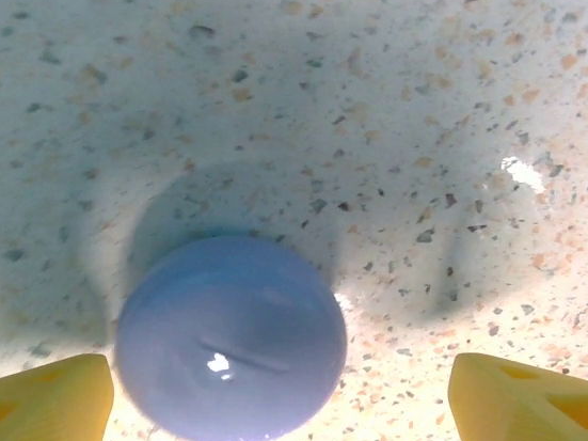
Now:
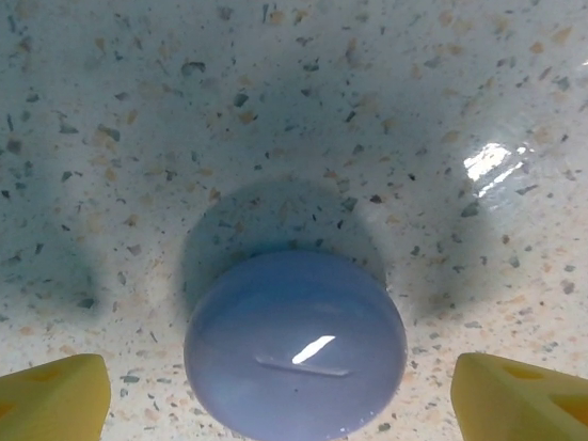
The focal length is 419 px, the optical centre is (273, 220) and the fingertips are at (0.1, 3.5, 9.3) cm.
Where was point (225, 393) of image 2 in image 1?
[153, 376]
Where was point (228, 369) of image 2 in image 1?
[164, 346]
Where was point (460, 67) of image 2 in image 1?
[444, 100]
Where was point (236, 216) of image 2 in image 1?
[204, 192]
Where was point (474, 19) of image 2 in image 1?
[464, 60]
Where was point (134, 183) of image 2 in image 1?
[108, 133]
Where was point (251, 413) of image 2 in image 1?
[176, 401]
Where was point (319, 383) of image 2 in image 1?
[255, 376]
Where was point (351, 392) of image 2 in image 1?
[285, 391]
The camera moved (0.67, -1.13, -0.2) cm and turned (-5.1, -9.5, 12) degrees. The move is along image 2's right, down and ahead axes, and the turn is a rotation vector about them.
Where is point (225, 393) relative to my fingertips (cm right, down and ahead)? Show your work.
In image 1: (153, 376)
Lens distortion: small
Without the rotation = (153, 376) rotated by (5.1, 9.5, -12) degrees = (256, 345)
Shift in y = 345 − 393 = -48 px
Pixels from centre = 345 − 220 = 125 px
Depth = (focal length × move down − pixels from centre × move ahead) / shift = (419 × (-1.13) − 125 × (-0.2)) / (-48) = (-473.47 − (-25)) / (-48) = -448.47 / (-48) = 9.3 cm
Right of the camera = (x − centre x) × depth / focal length = (225 − 273) × 9.3 / 419 = -1.1 cm
Down from the camera = (y − centre y) × depth / focal length = (393 − 220) × 9.3 / 419 = 3.8 cm
Offset = (right, down, depth) − fingertips = (-1.1, 3.8, 9.3) − (0.1, 3.5, 9.3) = (-1.2, 0.3, 0.0) cm
Between the fingers? yes
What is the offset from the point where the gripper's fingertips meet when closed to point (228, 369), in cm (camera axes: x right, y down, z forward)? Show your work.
In image 1: (164, 346)
Lens distortion: small
Without the rotation = (164, 346) rotated by (5.1, 9.5, -12) degrees = (260, 316)
Shift in y = 316 − 369 = -53 px
Pixels from centre = 316 − 220 = 96 px
Depth = (focal length × move down − pixels from centre × move ahead) / shift = (419 × (-1.13) − 96 × (-0.2)) / (-53) = (-473.47 − (-19.2)) / (-53) = -454.27 / (-53) = 8.6 cm
Right of the camera = (x − centre x) × depth / focal length = (228 − 273) × 8.6 / 419 = -0.9 cm
Down from the camera = (y − centre y) × depth / focal length = (369 − 220) × 8.6 / 419 = 3.1 cm
Offset = (right, down, depth) − fingertips = (-0.9, 3.1, 8.6) − (0.1, 3.5, 9.3) = (-1.0, -0.4, -0.7) cm
Between the fingers? yes
